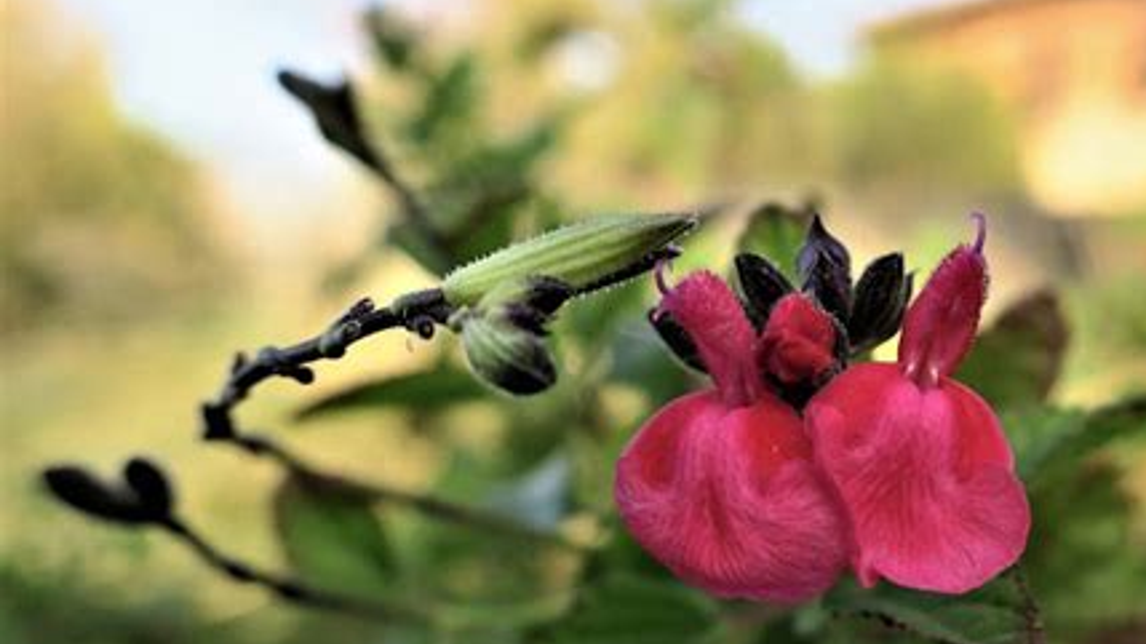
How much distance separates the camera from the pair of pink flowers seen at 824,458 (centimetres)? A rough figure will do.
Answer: 15cm or so.
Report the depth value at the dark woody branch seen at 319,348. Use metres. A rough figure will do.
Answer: I'd say 0.14m.
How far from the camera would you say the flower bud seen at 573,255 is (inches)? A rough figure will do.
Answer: I'd estimate 6in.
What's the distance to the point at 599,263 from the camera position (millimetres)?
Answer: Around 148mm.
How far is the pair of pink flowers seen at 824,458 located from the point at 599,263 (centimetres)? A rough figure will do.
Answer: That's roughly 2cm.
